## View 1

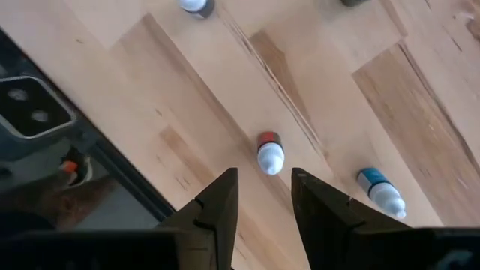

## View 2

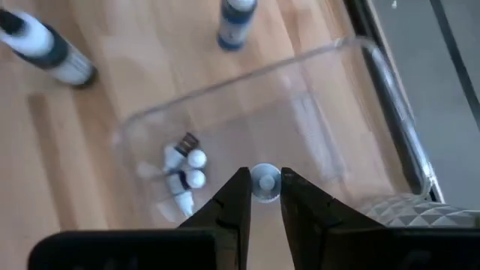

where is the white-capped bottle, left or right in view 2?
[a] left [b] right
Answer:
[a]
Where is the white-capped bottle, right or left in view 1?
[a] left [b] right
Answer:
[b]
